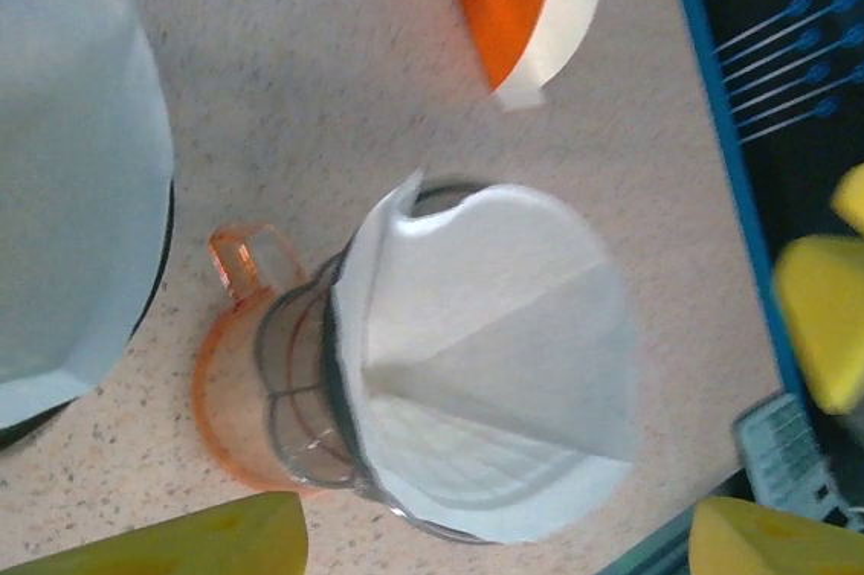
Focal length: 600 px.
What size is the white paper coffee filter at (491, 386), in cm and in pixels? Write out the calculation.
True size ≈ 9.2 cm
Endpoints: (472, 196), (508, 540)
Size in the image = √((508 - 472)² + (540 - 196)²) = 346 px
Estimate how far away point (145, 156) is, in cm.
10.3
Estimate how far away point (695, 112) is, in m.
0.61
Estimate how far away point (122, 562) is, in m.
0.07
